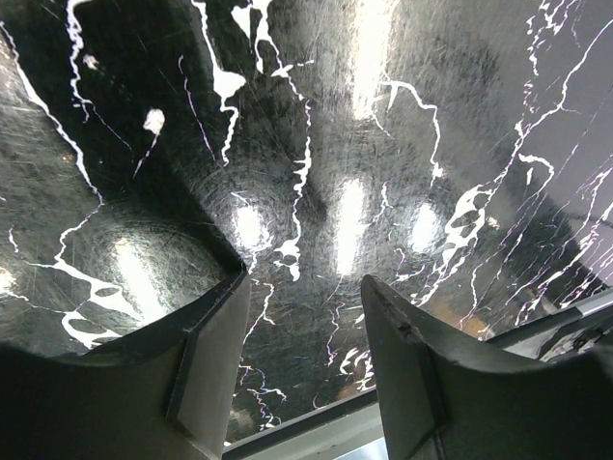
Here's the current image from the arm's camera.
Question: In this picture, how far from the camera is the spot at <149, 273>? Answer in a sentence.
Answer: The z-distance from the camera to the spot at <149, 273> is 13.0 centimeters.

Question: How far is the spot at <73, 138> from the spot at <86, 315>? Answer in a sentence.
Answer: The distance of the spot at <73, 138> from the spot at <86, 315> is about 7.0 centimeters.

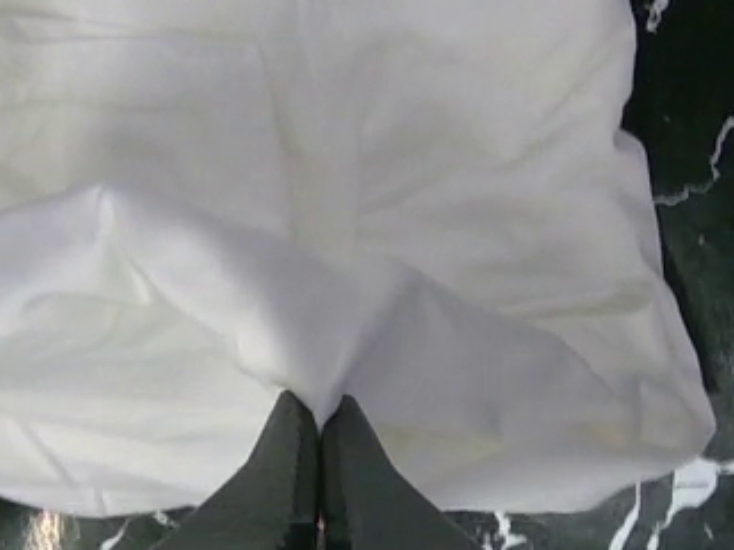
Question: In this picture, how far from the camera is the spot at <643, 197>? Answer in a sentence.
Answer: The z-distance from the camera to the spot at <643, 197> is 24.0 centimeters.

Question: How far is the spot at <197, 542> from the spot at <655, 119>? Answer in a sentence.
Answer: The distance of the spot at <197, 542> from the spot at <655, 119> is about 20.0 centimeters.

